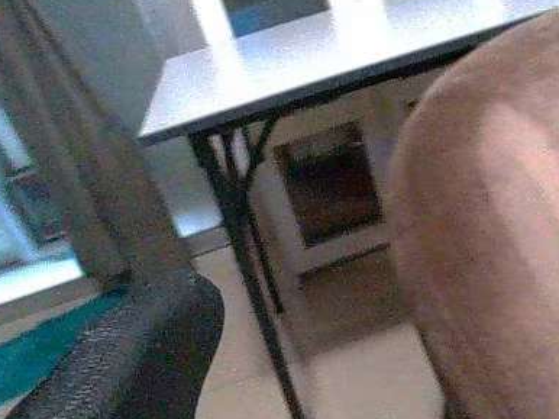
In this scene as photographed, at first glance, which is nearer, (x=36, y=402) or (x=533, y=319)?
(x=36, y=402)

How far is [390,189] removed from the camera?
0.554 meters

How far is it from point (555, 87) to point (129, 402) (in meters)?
0.636

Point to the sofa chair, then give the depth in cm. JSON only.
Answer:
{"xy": [542, 276], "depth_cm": 42.9}

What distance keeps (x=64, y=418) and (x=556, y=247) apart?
0.478 meters

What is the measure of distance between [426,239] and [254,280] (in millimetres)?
450

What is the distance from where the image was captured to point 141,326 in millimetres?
76

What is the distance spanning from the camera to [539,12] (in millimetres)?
761

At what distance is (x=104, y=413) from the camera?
0.066 meters

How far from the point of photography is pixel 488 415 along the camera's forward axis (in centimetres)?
39.6

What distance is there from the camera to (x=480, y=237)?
1.499 ft

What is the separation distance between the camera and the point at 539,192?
512mm

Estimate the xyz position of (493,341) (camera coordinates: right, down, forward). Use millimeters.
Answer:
(153, 94, 404)

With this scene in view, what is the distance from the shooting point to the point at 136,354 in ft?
0.235

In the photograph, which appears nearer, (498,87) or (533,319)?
(533,319)

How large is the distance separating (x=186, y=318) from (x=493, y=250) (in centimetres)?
40.5

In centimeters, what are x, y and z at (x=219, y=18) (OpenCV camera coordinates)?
(-12.3, -40.9, 133.9)
